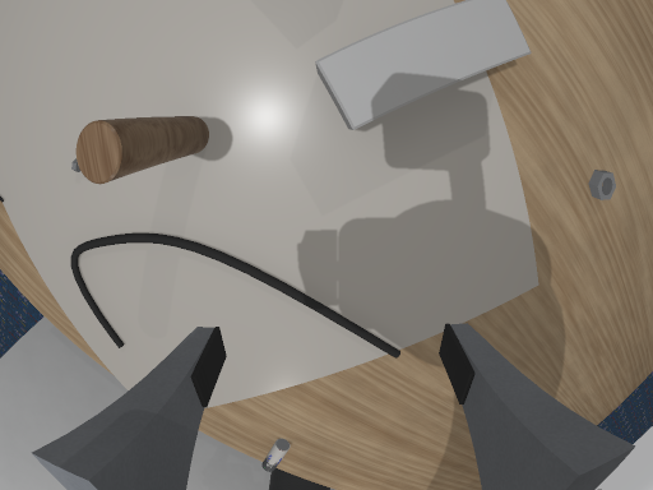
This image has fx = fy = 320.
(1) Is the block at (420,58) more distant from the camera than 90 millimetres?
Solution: Yes
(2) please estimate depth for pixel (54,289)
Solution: The depth is 201 millimetres.
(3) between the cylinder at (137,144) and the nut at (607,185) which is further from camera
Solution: Looks like the nut.
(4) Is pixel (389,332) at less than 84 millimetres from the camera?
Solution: No
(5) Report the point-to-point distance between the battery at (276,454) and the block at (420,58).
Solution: Somewhere around 314 millimetres.
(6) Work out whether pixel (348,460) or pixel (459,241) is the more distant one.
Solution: Pixel (348,460) is more distant.
